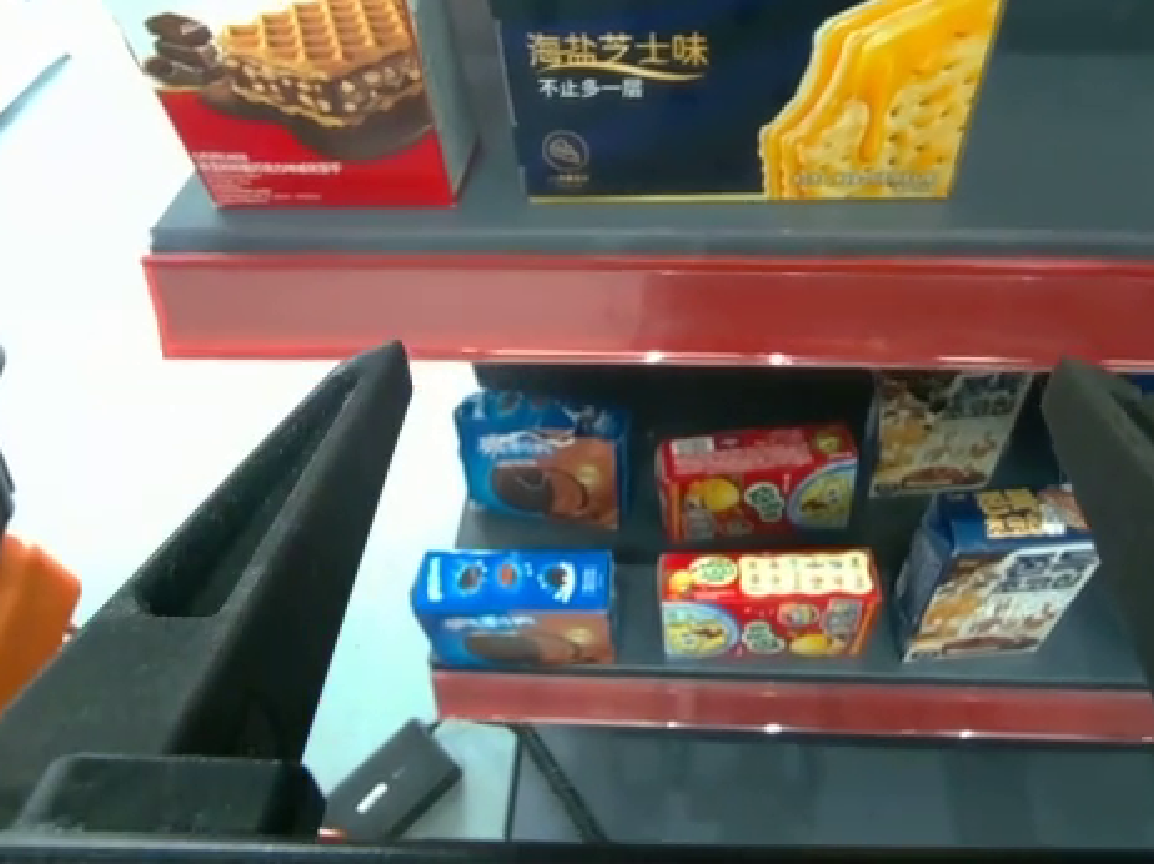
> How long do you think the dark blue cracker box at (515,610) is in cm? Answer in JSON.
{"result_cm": 13}
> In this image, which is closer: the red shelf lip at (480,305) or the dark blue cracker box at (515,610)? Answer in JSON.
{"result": "red shelf lip"}
